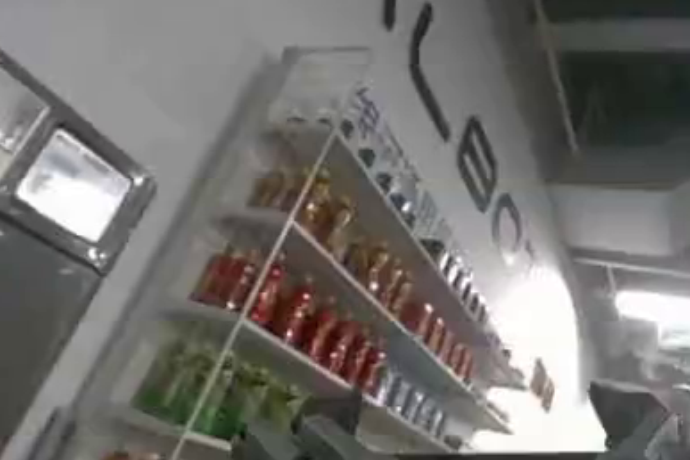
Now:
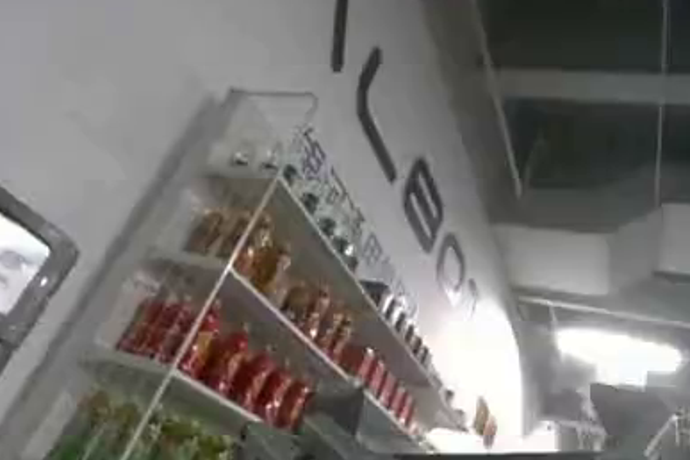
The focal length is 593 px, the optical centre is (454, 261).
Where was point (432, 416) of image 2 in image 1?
[490, 374]
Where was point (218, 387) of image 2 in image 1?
[285, 337]
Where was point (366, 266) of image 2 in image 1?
[422, 225]
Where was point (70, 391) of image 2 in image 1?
[150, 339]
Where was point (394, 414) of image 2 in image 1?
[453, 371]
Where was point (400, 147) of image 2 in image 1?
[452, 105]
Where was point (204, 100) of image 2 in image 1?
[261, 61]
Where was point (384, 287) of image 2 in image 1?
[440, 246]
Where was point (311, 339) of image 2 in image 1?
[372, 294]
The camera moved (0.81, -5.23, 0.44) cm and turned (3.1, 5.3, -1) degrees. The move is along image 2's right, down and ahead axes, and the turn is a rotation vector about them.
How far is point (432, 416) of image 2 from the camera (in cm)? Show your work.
In image 1: (490, 374)
Lens distortion: small
Without the rotation = (490, 374) rotated by (-3.1, -5.3, 1) degrees = (433, 408)
Shift in y = 408 - 416 = -8 px, too small to triangulate
Depth by eye ~ 394.1 cm
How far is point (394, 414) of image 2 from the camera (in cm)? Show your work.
In image 1: (453, 371)
Lens distortion: small
Without the rotation = (453, 371) rotated by (-3.1, -5.3, 1) degrees = (395, 405)
Shift in y = 405 - 414 = -9 px, too small to triangulate
Depth by eye ~ 306.2 cm
